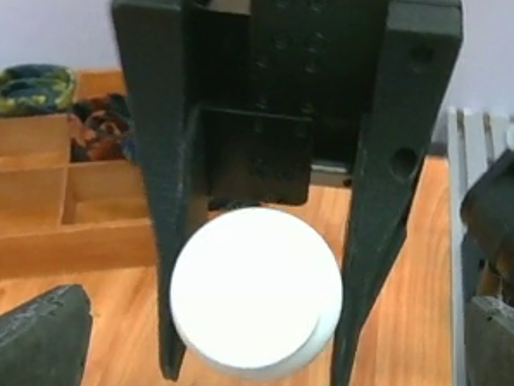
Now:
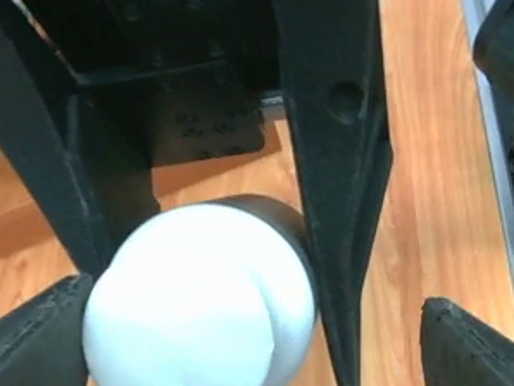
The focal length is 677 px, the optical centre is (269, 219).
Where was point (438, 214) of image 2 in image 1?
[398, 342]
